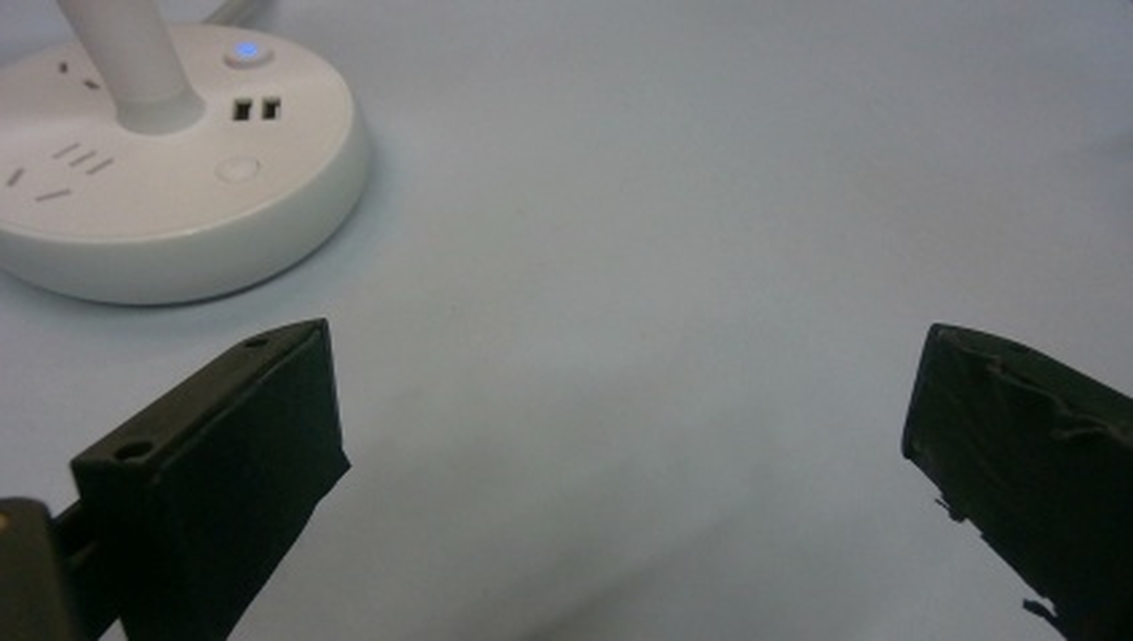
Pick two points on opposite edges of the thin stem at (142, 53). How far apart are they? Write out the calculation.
Physical size ≈ 2.0 cm
Edges: (102, 73), (169, 40)
Size in pixels = √((169 − 102)² + (73 − 40)²) = 75 px
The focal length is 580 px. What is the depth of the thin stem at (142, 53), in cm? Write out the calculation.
Distance = focal length × physical size ÷ size in pixels = 580 × 2.0 ÷ 75 = 15.5 cm
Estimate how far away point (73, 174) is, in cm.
15.8
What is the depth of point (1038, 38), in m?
0.38
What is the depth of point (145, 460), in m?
0.06
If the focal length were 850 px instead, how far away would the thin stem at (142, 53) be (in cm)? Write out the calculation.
Distance = focal length × physical size ÷ size in pixels = 850 × 2.0 ÷ 75 = 22.7 cm
